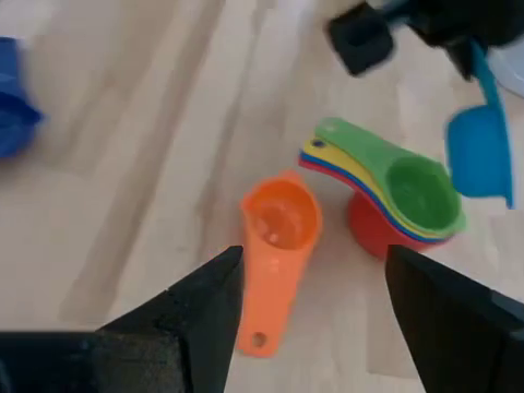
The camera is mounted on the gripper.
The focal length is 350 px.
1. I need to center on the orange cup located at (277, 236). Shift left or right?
left
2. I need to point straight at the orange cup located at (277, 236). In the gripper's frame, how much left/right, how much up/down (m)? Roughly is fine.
0.01 metres left / 0.07 metres down
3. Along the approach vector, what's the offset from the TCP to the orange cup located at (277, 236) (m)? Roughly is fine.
0.16 metres
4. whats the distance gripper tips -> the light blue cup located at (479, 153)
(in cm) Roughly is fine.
16 centimetres
